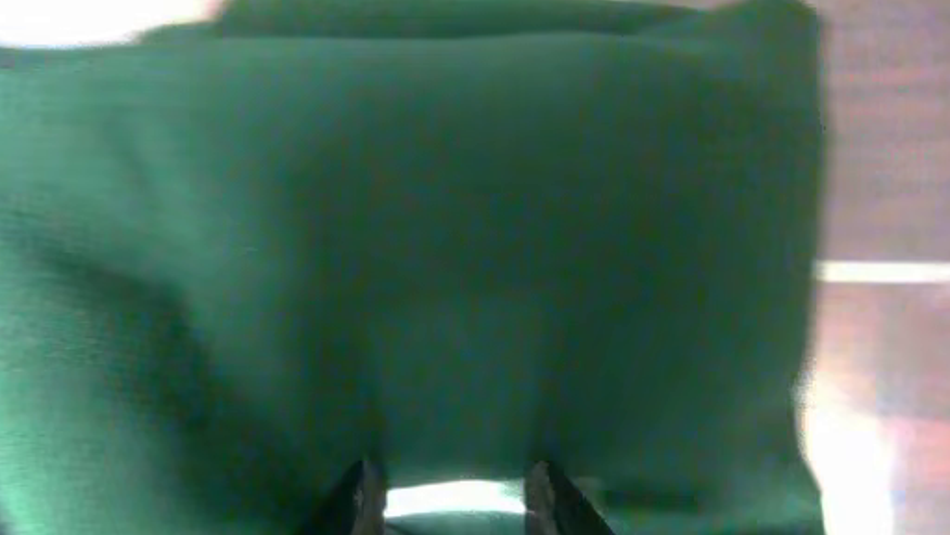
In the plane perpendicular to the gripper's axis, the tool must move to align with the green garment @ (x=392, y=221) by 1.1 centimetres to the left and 3.6 centimetres up.
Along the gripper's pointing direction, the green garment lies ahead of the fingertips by 3.3 centimetres.
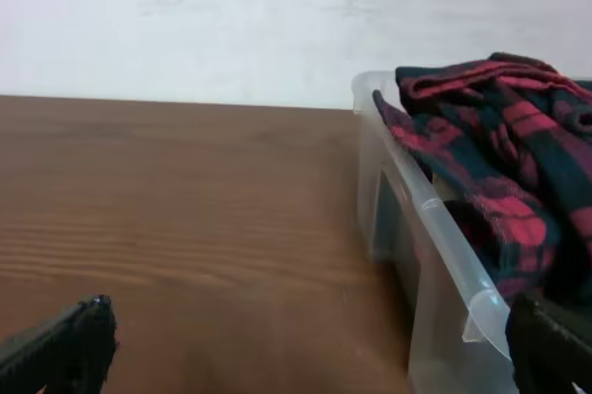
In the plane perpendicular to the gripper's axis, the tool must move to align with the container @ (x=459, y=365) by 8.2 centimetres to the right and 11.2 centimetres down.
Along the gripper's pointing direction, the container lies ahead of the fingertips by 7.5 centimetres.
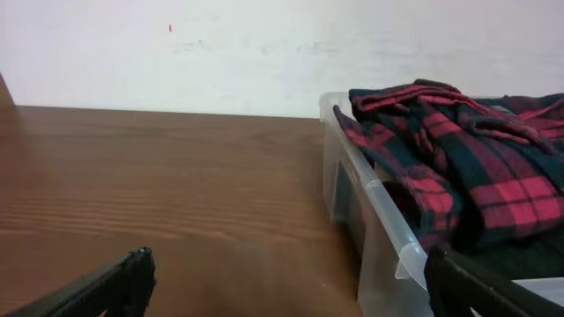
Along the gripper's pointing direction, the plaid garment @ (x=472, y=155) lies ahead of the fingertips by 11.0 centimetres.
